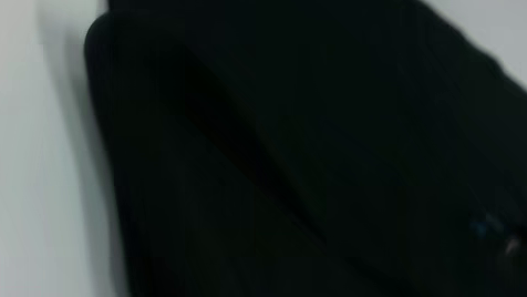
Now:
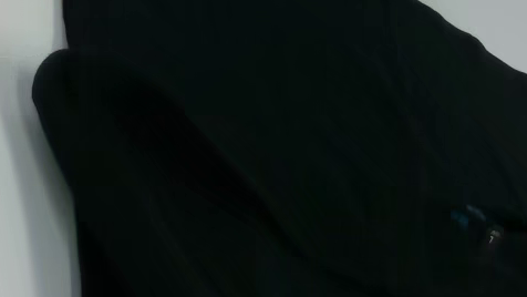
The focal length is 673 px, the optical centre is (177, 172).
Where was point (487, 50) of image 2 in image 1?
[507, 70]
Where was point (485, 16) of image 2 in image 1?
[506, 38]
